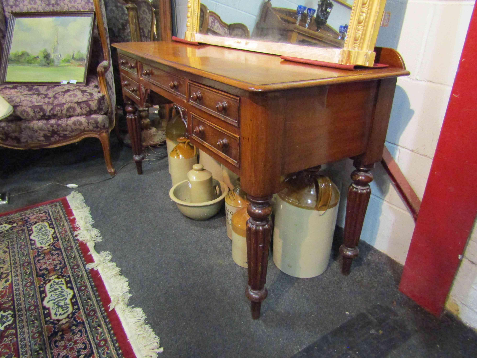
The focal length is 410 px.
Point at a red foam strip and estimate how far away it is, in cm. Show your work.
Location: (331, 64)
Edge pixels: (280, 58), (387, 66)
Size in pixels = sqrt((387 - 280)^2 + (66 - 58)^2) = 107 px
True size ≈ 37.7 cm
Depth = focal length * true size / size in pixels = 410 * 37.7 / 107 = 144.5 cm
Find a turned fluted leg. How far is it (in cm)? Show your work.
Location: (257, 249)
Edge pixels: (255, 318), (259, 197)
Size in pixels = sqrt((259 - 255)^2 + (318 - 197)^2) = 121 px
True size ≈ 42.3 cm
Depth = focal length * true size / size in pixels = 410 * 42.3 / 121 = 143.3 cm
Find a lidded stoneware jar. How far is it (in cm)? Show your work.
Location: (305, 223)
Edge pixels: (297, 277), (313, 168)
Size in pixels = sqrt((313 - 297)^2 + (277 - 168)^2) = 110 px
True size ≈ 45.2 cm
Depth = focal length * true size / size in pixels = 410 * 45.2 / 110 = 168.5 cm
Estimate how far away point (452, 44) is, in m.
1.471
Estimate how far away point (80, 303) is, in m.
1.693
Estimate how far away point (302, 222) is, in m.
1.680
